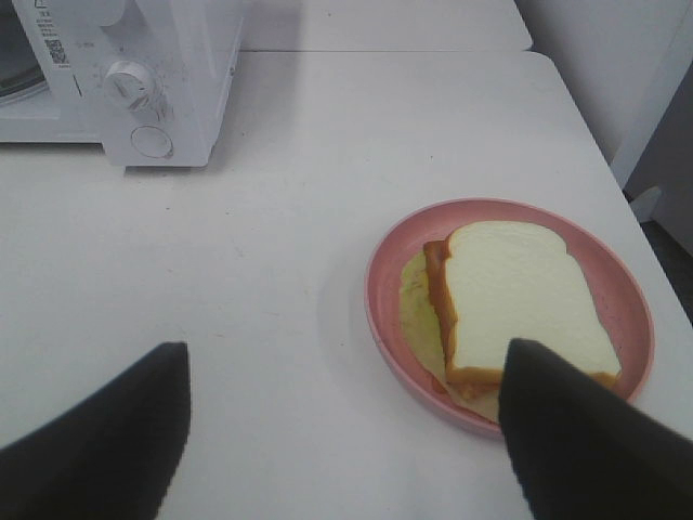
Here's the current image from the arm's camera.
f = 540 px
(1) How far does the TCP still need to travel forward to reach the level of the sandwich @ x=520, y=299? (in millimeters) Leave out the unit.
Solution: 226
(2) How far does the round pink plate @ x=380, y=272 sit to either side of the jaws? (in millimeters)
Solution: right: 33
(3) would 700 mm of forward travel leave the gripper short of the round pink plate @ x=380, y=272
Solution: no
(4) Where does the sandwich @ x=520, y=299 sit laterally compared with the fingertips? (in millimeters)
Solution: right: 123
